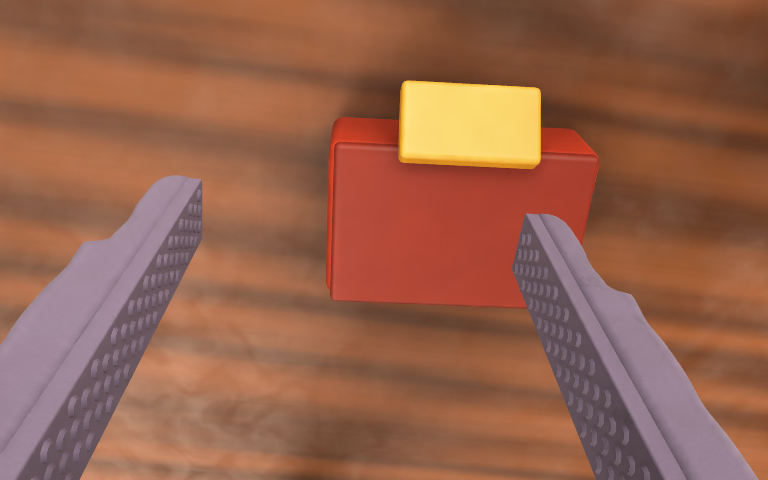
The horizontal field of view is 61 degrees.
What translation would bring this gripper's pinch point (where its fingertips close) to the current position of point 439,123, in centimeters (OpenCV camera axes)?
(3.3, -5.3, 15.1)

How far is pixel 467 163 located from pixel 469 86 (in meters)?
0.038

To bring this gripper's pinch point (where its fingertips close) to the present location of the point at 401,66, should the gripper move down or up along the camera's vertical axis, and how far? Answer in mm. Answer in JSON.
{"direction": "up", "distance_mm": 91}

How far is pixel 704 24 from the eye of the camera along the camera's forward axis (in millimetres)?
352

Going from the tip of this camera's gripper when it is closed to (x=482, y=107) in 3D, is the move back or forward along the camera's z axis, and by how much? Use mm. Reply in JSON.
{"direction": "forward", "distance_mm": 154}

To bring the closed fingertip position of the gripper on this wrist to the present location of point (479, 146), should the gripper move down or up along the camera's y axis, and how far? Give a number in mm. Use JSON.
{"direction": "up", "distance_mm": 42}

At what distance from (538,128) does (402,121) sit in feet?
0.220

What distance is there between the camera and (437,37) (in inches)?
13.86

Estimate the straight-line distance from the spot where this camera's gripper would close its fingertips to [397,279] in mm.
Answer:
188

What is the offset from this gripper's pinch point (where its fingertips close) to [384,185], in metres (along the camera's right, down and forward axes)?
(0.006, -0.024, 0.163)

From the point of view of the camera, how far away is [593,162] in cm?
32.9

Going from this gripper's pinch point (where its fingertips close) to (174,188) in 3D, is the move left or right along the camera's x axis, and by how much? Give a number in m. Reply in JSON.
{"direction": "left", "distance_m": 0.043}

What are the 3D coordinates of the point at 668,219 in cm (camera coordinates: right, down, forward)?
(17.6, -1.3, 40.4)

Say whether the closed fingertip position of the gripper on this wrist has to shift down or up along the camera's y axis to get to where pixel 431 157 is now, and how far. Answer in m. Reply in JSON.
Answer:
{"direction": "up", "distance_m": 0.036}

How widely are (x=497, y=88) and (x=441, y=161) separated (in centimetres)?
4.6

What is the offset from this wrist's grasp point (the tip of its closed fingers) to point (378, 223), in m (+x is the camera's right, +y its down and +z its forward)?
(0.003, -0.005, 0.172)

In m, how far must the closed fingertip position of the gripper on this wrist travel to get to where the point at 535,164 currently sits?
0.176

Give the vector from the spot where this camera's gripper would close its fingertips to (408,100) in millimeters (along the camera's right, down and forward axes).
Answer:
(17, -65, 152)

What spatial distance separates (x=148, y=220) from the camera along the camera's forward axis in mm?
137

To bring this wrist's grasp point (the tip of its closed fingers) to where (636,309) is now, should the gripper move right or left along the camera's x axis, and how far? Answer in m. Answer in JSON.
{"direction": "right", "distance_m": 0.055}
